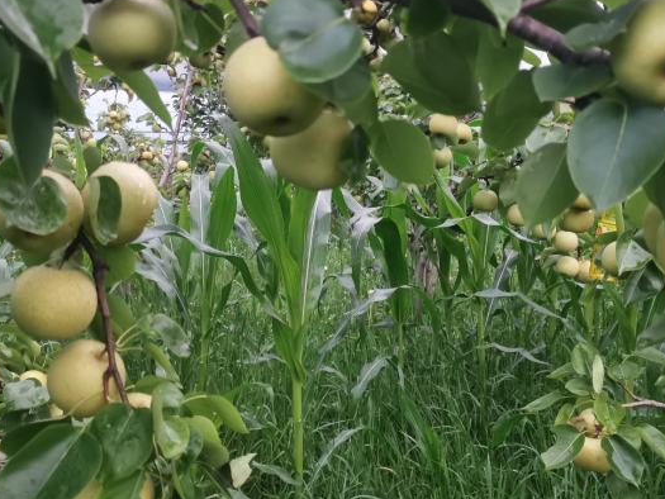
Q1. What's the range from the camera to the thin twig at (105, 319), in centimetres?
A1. 94.7 centimetres, roughly.

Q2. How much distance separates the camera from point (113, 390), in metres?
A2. Depth: 0.950 metres.

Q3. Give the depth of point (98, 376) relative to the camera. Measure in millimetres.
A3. Somewhere near 945 millimetres.

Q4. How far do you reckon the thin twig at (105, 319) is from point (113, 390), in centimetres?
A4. 5.9 centimetres or so.

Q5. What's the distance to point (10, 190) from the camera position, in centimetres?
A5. I'd estimate 84.6 centimetres.

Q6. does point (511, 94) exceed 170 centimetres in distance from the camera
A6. no

